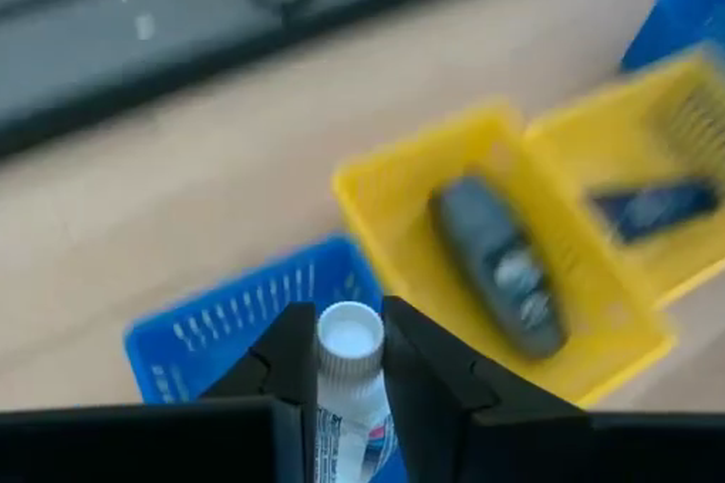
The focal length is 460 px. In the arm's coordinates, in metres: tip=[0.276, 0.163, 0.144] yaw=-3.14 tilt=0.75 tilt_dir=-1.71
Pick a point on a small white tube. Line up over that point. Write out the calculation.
Small white tube: pixel (350, 377)
Where the gripper would land: (350, 313)
Offset right in the image ≈ -0.003 m
Offset up in the image ≈ -0.016 m
Image right, in the arm's axes = (cos(yaw), sin(yaw)) = (cos(-3.14), sin(-3.14)) = (-1.000, -0.002)
Image up, in the arm's axes = (-sin(yaw), cos(yaw)) = (0.002, -1.000)
Move = offset right × image right + offset up × image up = -0.003 × (-1.000, -0.002) + (-0.016) × (0.002, -1.000) = (0.003, 0.016) m
Goal = tip + move = (0.276, 0.163) + (0.003, 0.016) = (0.279, 0.179) m
Distance to move = √(0.003² + 0.016²) = 0.016 m
Lined up already (within 0.02 m)? 0.016 < 0.02, so yes
